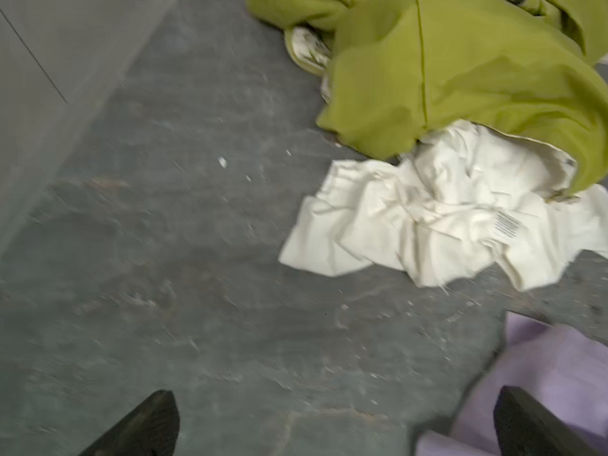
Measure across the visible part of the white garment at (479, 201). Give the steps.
Physical size ~ 14.5 cm
Endpoints: (477, 273), (482, 126)
Size in pixels = sqrt((482 - 477)**2 + (273 - 126)**2) = 147 px
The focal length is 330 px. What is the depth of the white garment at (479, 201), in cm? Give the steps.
Depth = focal length * physical size / size in pixels = 330 * 14.5 / 147 = 32.6 cm
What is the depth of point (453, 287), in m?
0.322
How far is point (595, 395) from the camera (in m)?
0.237
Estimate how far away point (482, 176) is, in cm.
33.6
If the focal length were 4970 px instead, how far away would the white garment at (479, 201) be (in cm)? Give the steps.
Depth = focal length * physical size / size in pixels = 4970 * 14.5 / 147 = 490.2 cm
